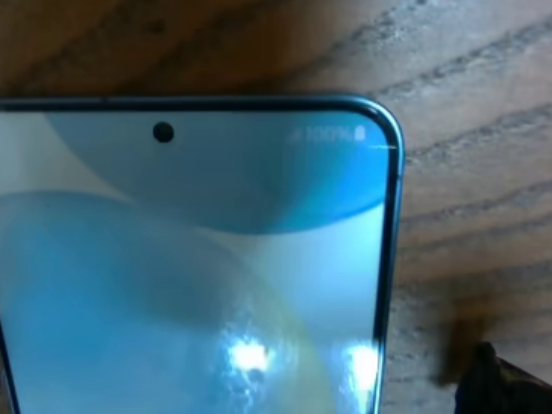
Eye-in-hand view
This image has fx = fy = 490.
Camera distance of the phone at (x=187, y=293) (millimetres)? I'd estimate 92mm.
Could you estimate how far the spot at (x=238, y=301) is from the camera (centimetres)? It's 9.3cm away.
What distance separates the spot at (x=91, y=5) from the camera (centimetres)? The camera is 7.9cm from the spot at (x=91, y=5).
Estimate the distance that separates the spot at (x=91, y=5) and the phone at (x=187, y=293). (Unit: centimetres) Straight line: 5.3cm.
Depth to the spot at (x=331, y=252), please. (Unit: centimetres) 8.9cm, roughly.
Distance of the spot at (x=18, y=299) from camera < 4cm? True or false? False.
